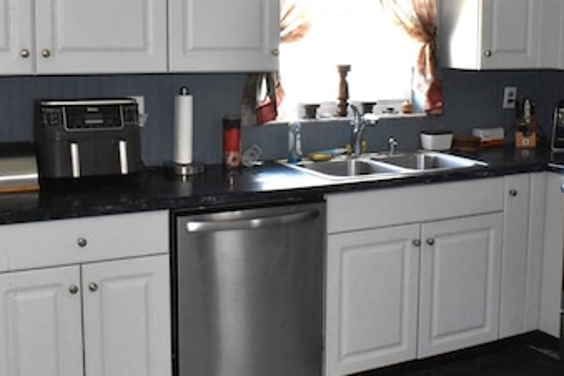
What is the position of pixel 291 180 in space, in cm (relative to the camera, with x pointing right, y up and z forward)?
(4, 3, 337)

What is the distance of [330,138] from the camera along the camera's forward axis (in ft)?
13.1

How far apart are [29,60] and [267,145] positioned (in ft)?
3.84

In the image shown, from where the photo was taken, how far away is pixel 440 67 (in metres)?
4.19

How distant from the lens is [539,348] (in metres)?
4.00

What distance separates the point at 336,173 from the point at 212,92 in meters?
0.67

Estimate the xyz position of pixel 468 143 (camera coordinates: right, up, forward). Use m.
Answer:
(0.90, 0.21, 4.21)

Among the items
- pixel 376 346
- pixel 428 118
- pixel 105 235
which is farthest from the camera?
pixel 428 118

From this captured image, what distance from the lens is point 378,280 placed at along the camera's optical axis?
350 cm

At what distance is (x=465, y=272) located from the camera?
3.72 metres

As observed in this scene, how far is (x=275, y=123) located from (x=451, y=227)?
884mm

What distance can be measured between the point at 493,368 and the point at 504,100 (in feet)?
4.63

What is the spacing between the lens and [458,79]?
4271 millimetres

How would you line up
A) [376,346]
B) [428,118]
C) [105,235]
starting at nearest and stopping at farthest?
1. [105,235]
2. [376,346]
3. [428,118]

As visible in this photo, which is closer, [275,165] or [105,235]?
[105,235]

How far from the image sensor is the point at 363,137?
4055 millimetres

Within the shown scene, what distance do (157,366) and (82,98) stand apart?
1041mm

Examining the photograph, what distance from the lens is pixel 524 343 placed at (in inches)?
158

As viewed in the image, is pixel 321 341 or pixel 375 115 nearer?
pixel 321 341

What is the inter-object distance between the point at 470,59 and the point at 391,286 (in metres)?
1.17

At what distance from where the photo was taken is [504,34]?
400cm

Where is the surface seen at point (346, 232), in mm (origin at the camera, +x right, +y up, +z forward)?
(251, -169, 3386)

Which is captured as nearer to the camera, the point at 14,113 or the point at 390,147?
the point at 14,113
